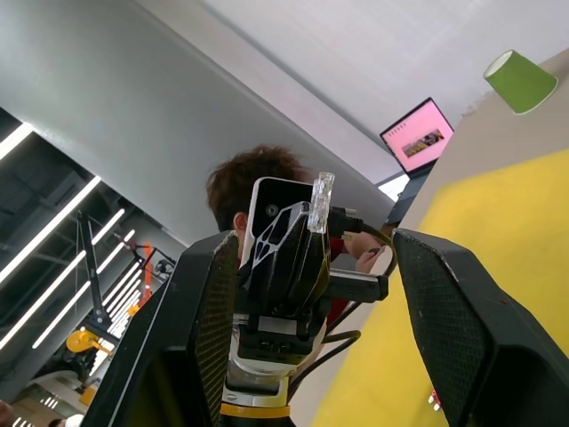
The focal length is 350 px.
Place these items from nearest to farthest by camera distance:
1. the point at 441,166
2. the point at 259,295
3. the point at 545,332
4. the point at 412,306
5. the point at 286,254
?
the point at 545,332
the point at 412,306
the point at 286,254
the point at 259,295
the point at 441,166

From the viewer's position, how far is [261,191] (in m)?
0.223

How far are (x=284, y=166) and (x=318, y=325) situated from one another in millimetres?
643

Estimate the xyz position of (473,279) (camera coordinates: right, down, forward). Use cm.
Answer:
(3.7, 1.3, 6.9)

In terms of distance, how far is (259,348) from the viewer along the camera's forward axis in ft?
0.583

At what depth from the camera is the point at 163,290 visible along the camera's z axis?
0.224 feet

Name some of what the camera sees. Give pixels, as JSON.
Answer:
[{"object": "small transparent plastic cover", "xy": [320, 203]}]

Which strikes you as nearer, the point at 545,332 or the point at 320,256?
the point at 545,332

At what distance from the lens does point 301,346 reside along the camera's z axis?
0.575 feet

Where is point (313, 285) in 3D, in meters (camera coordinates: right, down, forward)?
(0.010, 0.028, 0.140)

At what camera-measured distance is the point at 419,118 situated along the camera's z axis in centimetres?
119.6

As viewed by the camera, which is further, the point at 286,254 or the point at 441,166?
the point at 441,166

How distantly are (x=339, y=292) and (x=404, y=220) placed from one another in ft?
1.801

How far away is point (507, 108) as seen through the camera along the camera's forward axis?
613 mm

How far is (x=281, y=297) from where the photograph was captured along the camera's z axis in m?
0.156

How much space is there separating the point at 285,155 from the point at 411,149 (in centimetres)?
69.1

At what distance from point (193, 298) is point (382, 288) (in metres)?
0.148

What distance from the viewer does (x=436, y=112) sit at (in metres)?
1.127
